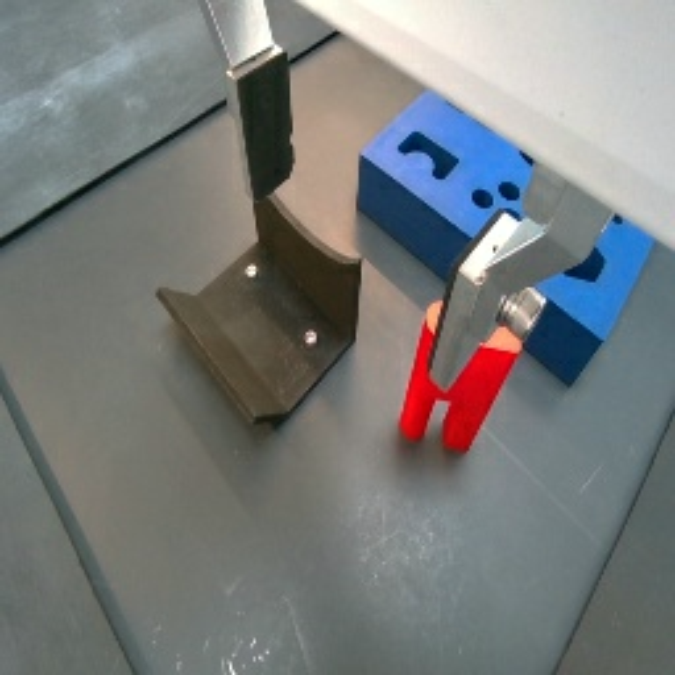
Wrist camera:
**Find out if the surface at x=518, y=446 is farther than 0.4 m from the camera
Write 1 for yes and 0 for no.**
0

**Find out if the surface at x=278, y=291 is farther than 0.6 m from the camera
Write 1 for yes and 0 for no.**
0

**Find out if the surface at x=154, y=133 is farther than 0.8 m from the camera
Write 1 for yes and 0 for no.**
0

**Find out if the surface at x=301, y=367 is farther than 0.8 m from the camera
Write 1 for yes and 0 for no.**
0

